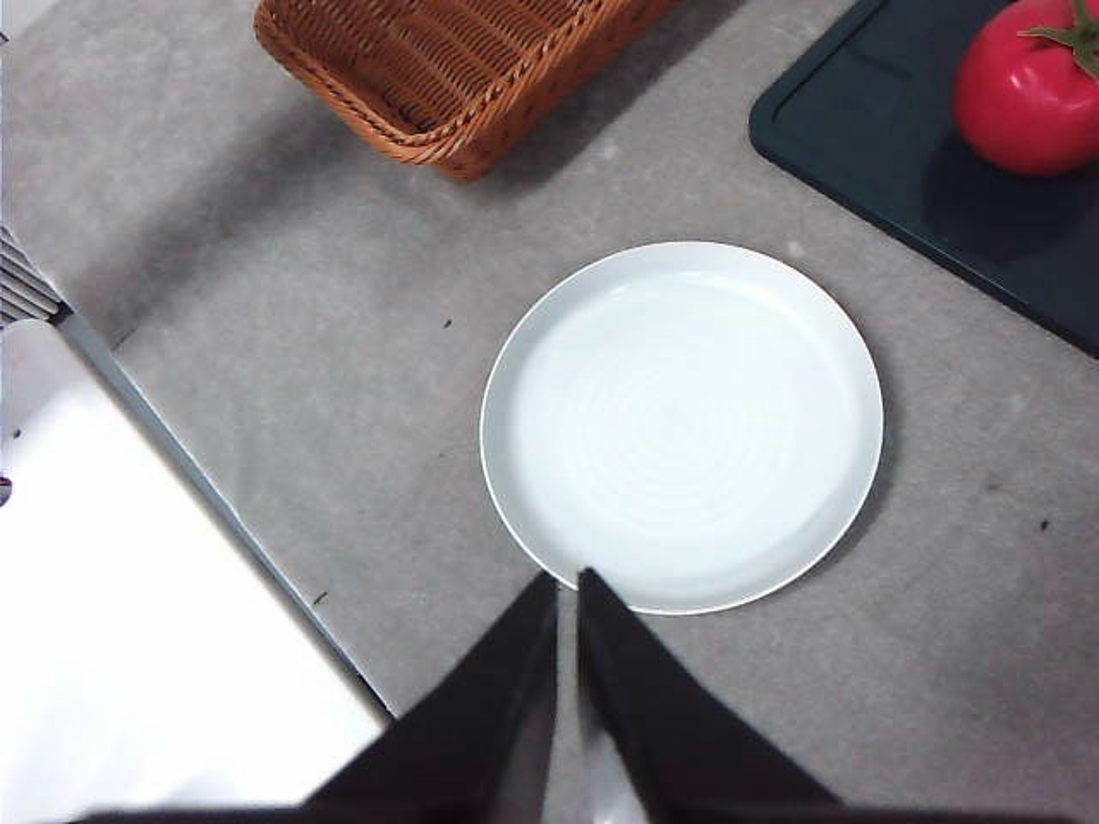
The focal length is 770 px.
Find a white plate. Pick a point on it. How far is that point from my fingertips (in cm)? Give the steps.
Where the fingertips would meet: at (569, 595), depth ≈ 12.3 cm
White plate: at (682, 424), depth ≈ 37.3 cm
Ahead = object depth - fingertip depth = 37.3 - 12.3 = 25.0 cm
Right of the fingertips ≈ 5.7 cm
Down from the fingertips ≈ -2.2 cm
Straight-line distance = √(ahead² + right² + down²) = √(25.0² + 5.7² + (-2.2)²) = 25.7 cm
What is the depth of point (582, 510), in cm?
36.8
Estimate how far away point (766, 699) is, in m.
0.323
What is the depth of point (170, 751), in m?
0.374
